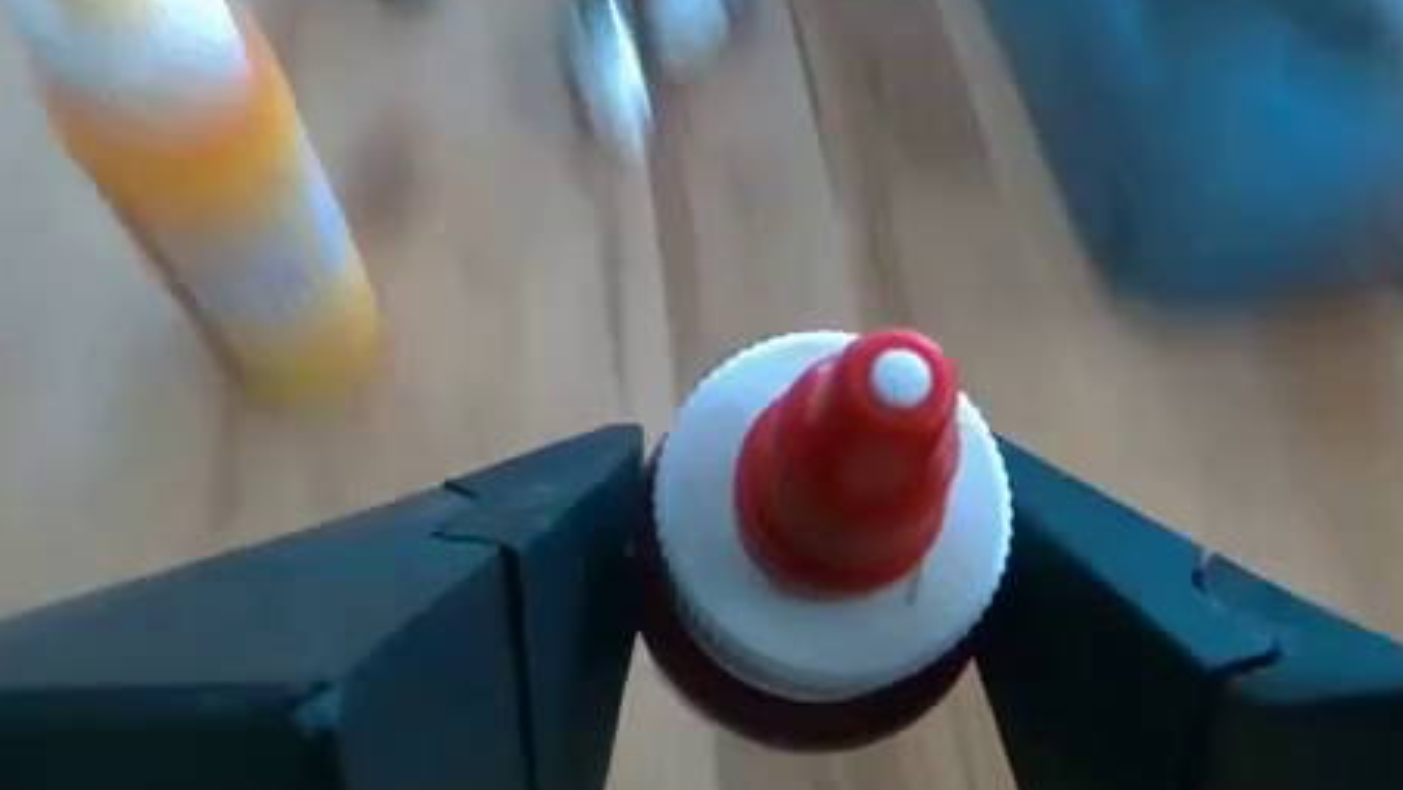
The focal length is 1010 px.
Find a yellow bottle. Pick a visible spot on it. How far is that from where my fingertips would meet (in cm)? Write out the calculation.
Where the fingertips would meet: pixel (809, 467), depth ≈ 10.9 cm
Yellow bottle: pixel (166, 82), depth ≈ 14.4 cm
Ahead = object depth − fingertip depth = 14.4 − 10.9 = 3.5 cm
Right of the fingertips ≈ -8.9 cm
Down from the fingertips ≈ -4.9 cm
Total distance = √(ahead² + right² + down²) = √(3.5² + (-8.9)² + (-4.9)²) = 10.7 cm
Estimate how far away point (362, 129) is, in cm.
25.4
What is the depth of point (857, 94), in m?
0.271
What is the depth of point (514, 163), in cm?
25.1
